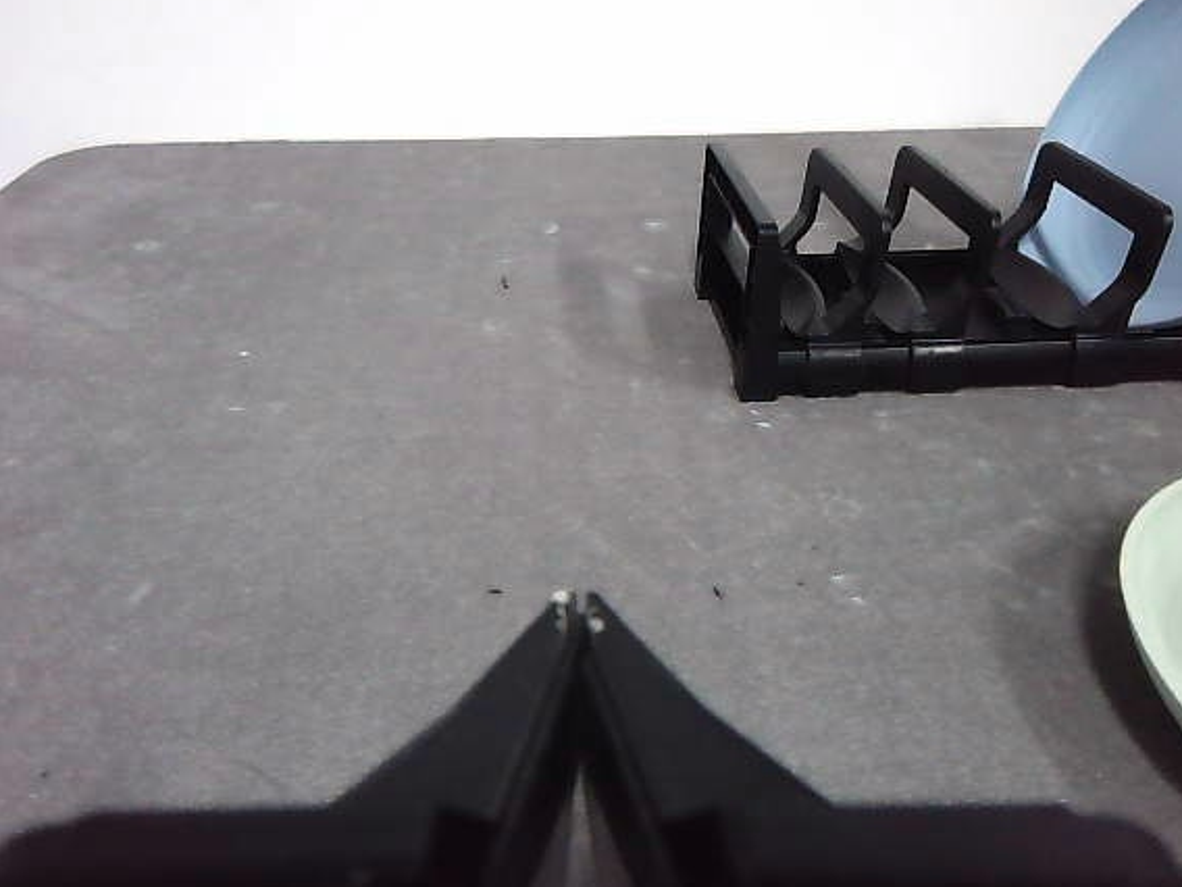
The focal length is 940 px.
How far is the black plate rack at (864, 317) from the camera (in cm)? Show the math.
True size ≈ 20.4 cm
Edges: (695, 274), (1155, 268)
Size in the image = √((1155 − 695)² + (274 − 268)²) = 460 px
Distance = focal length × true size / size in the image = 940 × 20.4 / 460 = 41.7 cm
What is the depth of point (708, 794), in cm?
7.9
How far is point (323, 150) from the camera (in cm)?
71.3
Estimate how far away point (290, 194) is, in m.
0.630
